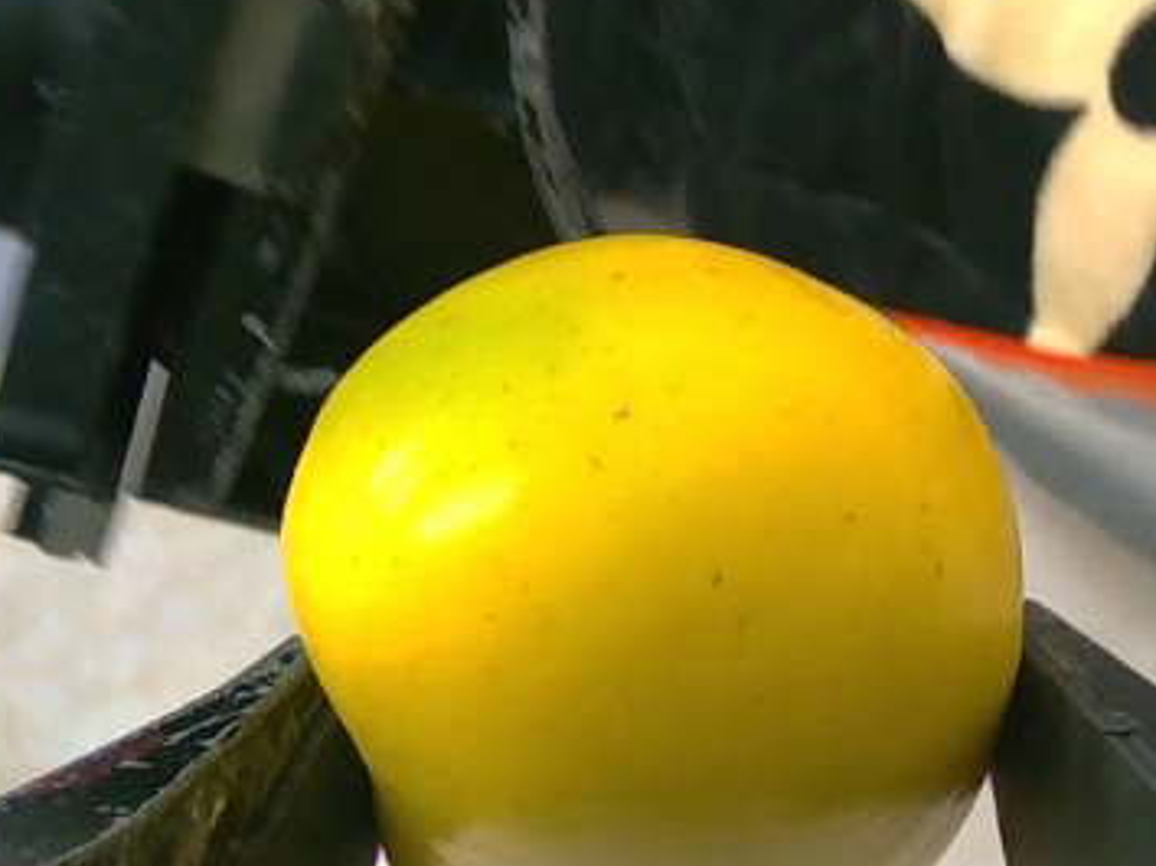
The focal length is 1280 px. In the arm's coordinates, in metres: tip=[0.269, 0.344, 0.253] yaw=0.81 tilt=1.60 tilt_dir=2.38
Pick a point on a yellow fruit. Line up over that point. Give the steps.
Yellow fruit: at (654, 547)
Going straight down, the gripper lands at: (705, 635)
Error right in the image ~ 0.006 m (measured in the arm's xy plane; from this camera angle, the point appears left of the landing spot)
Error up in the image ~ -0.027 m (measured in the arm's xy plane; from this camera angle, the point appears above the landing spot)
Image right, in the arm's axes = (cos(yaw), sin(yaw)) = (cos(0.81), sin(0.81)) = (0.689, 0.724)
Image up, in the arm's axes = (-sin(yaw), cos(yaw)) = (-0.724, 0.689)
Move = error right * image right + error up * image up = 0.006 * (0.689, 0.724) + (-0.027) * (-0.724, 0.689) = (0.024, -0.014) m
Target = tip + move = (0.269, 0.344) + (0.024, -0.014) = (0.293, 0.330) m
Length of the move = sqrt(0.024**2 + (-0.014)**2) = 0.028 m
Already lined up (within 0.02 m)? 0.028 >= 0.02, so no
